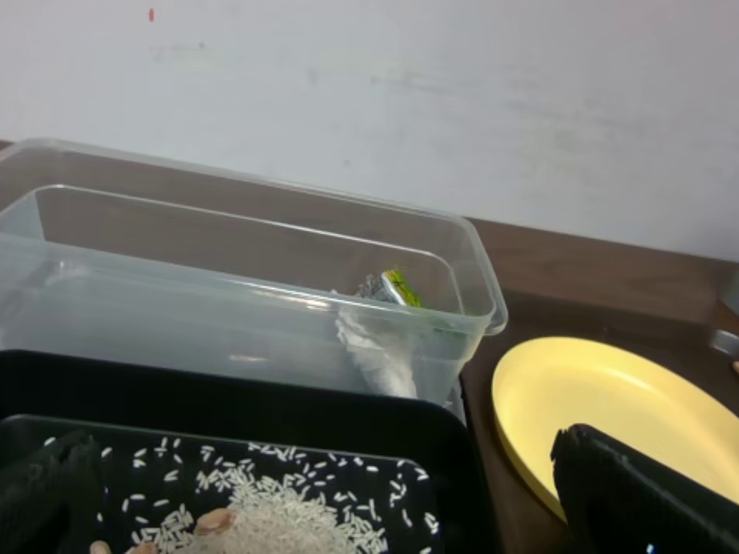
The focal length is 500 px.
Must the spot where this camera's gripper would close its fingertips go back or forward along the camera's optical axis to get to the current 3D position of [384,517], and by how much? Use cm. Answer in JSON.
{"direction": "forward", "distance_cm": 16.6}

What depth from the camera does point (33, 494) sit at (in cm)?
6.8

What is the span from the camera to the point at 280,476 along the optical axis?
26.7cm

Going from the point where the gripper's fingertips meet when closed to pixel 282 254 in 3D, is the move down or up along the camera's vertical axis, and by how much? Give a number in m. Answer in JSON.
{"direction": "up", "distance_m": 0.051}

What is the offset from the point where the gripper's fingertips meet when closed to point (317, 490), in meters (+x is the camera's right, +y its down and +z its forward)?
(-0.019, 0.080, 0.171)

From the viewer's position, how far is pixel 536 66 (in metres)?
0.55

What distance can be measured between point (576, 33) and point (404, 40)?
0.18 metres

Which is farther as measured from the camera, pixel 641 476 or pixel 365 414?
pixel 365 414

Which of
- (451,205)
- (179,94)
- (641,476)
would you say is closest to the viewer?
(641,476)

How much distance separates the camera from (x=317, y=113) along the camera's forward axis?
55.6 cm

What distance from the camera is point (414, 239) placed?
0.37 m

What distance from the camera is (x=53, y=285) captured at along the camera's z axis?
250 millimetres

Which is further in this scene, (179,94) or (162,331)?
(179,94)

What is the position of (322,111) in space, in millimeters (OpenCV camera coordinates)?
(-54, -185, 555)

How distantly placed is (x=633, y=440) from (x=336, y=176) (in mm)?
400

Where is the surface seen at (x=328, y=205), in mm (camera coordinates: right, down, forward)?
(-30, -52, 360)

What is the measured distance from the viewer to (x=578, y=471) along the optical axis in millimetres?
87

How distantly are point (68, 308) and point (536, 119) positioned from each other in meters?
0.51

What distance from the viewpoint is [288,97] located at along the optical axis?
54.5 centimetres

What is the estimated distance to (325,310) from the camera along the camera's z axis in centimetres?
25.6

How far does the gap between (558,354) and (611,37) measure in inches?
13.82

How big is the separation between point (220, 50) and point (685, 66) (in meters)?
0.49

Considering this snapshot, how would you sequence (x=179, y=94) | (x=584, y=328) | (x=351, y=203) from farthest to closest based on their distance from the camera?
(x=179, y=94)
(x=584, y=328)
(x=351, y=203)

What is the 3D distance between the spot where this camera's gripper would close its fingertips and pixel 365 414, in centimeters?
19.2

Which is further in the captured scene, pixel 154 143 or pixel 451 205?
pixel 451 205

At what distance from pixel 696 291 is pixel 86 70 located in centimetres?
71.7

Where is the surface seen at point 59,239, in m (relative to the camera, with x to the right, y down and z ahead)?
(-0.235, -0.029, 0.358)
